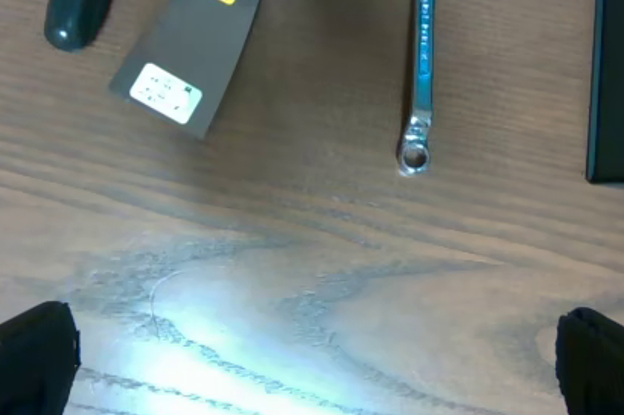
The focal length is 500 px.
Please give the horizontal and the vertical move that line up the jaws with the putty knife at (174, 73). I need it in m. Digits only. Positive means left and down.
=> (+0.068, -0.005)
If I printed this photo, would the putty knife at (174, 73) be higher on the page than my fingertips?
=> yes
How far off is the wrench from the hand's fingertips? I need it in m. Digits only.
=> 0.164
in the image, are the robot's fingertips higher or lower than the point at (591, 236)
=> lower
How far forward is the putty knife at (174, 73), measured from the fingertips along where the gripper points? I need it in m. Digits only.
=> 0.157
